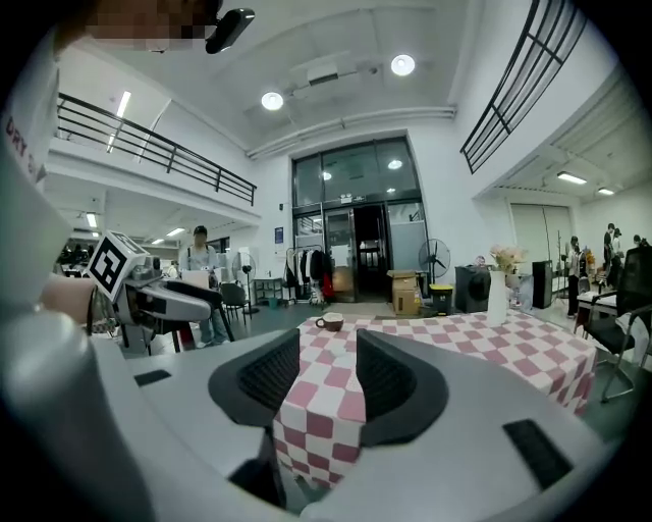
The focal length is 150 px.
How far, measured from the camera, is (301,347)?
55.1cm

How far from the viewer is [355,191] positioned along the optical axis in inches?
154.08

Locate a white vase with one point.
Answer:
(496, 297)

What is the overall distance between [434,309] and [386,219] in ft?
7.346

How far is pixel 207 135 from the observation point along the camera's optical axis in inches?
106.56

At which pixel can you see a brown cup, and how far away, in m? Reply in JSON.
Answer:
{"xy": [328, 323], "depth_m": 0.676}

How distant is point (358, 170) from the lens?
12.819 feet

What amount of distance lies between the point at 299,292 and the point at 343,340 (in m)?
3.912

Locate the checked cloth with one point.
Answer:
(326, 409)

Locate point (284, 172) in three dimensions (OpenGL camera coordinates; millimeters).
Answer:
(-1293, 2496, -4207)

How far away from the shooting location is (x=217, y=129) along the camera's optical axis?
9.581ft

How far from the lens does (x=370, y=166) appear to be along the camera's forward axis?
12.475ft

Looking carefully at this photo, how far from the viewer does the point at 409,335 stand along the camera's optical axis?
1.845 feet

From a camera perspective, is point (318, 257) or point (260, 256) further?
point (260, 256)

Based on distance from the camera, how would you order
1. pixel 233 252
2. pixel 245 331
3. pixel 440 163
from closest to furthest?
pixel 245 331
pixel 440 163
pixel 233 252

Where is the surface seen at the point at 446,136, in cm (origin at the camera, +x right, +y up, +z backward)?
(309.1, 313.1, -280.1)

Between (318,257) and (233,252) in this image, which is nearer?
(318,257)

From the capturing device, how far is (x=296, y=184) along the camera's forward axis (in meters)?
4.466

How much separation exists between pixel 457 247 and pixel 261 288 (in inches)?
197.57

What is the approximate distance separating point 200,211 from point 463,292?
5.620 metres
